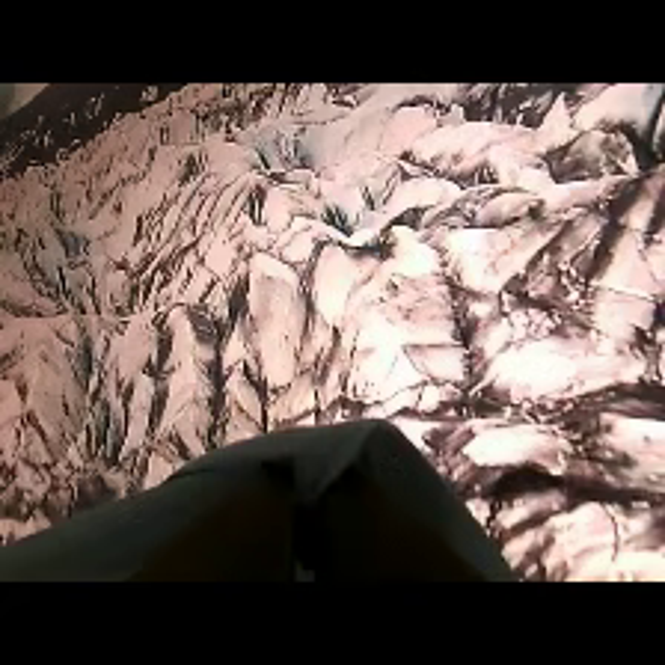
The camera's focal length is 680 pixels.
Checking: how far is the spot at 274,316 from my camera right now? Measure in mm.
297 mm.
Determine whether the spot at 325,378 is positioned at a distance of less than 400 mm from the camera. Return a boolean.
True
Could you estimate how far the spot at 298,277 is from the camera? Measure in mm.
294 mm.
